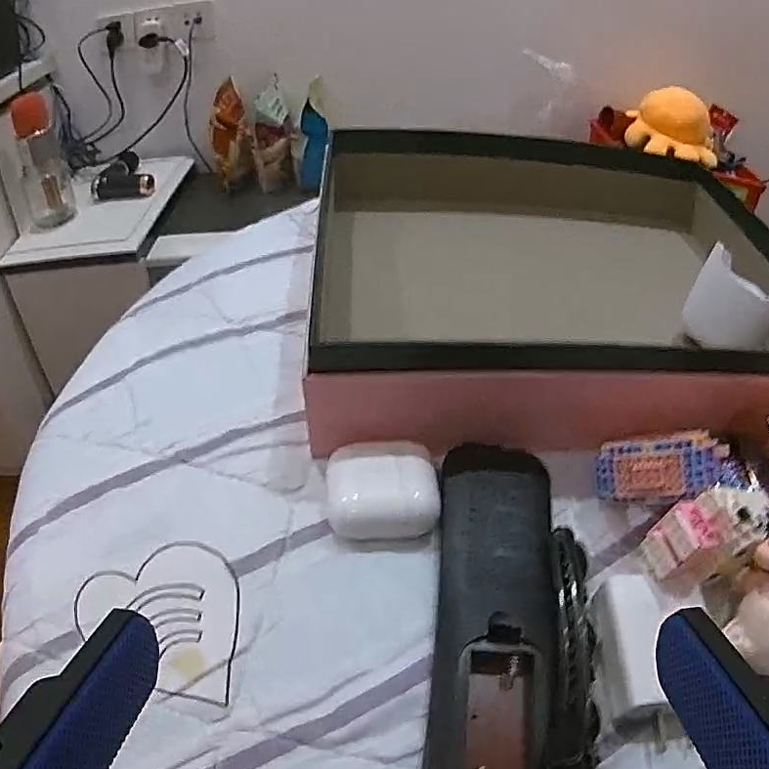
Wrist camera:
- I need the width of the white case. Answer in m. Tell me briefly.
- It measures about 0.04 m.
